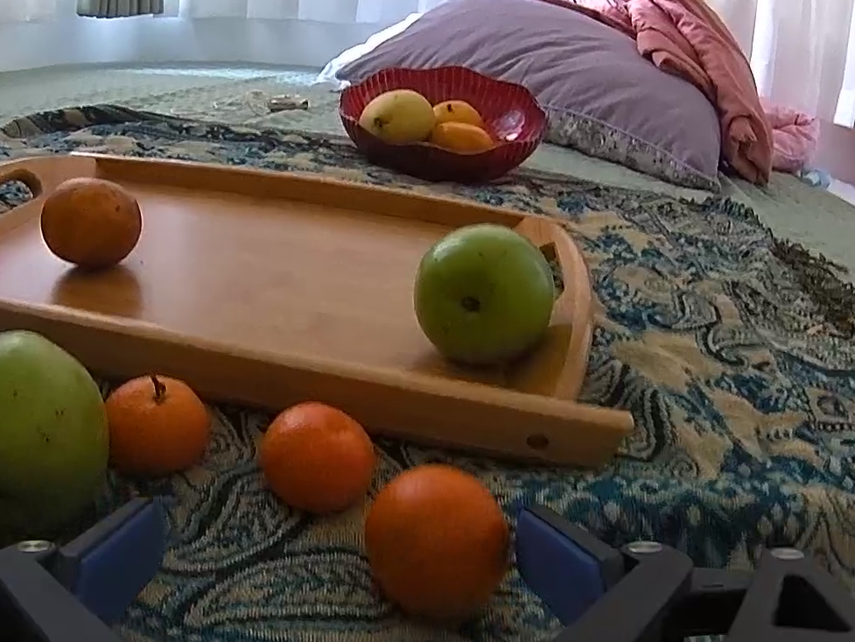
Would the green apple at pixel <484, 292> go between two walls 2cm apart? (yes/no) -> no
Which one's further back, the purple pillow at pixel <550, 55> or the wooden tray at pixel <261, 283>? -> the purple pillow
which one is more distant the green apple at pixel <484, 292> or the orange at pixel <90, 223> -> the orange
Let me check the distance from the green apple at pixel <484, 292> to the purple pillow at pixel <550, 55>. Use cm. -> 86.5cm
